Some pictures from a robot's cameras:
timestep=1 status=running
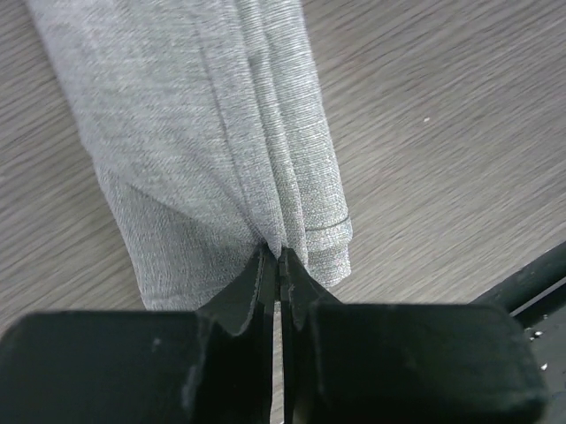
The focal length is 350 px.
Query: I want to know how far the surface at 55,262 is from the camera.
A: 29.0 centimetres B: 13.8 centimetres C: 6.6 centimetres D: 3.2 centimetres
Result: B
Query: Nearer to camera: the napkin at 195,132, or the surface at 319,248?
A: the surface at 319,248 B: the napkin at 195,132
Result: B
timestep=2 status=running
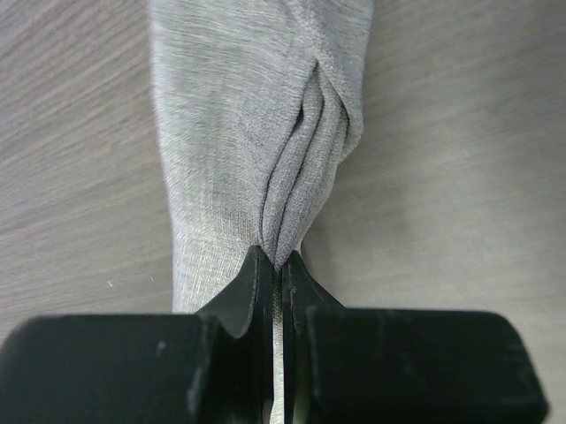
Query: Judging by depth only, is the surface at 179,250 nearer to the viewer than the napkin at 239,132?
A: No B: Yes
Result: A
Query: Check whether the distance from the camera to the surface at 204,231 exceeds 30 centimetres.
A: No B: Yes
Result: A
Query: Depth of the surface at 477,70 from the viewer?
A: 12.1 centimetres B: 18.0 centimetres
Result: A
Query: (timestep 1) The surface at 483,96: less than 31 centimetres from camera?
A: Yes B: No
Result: A
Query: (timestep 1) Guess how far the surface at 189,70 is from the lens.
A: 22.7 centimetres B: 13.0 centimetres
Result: B
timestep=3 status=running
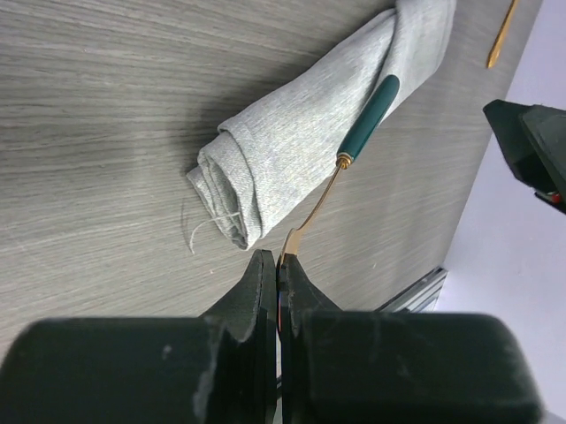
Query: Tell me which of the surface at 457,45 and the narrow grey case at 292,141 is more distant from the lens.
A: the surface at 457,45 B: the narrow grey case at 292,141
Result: A
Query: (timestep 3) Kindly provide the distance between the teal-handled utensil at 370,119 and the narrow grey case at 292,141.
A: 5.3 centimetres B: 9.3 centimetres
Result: A
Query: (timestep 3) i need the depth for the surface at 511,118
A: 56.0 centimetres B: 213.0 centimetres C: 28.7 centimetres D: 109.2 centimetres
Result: C
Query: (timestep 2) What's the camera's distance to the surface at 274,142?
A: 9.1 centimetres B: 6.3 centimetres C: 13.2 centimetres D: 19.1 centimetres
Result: C
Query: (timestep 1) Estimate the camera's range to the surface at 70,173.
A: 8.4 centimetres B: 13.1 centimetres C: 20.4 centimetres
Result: B
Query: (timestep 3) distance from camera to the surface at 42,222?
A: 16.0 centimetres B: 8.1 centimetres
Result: A
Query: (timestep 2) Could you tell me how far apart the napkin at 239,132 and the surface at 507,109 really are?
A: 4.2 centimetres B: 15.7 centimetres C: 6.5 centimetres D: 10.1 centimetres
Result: D
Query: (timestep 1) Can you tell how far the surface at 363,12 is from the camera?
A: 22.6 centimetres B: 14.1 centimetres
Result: B
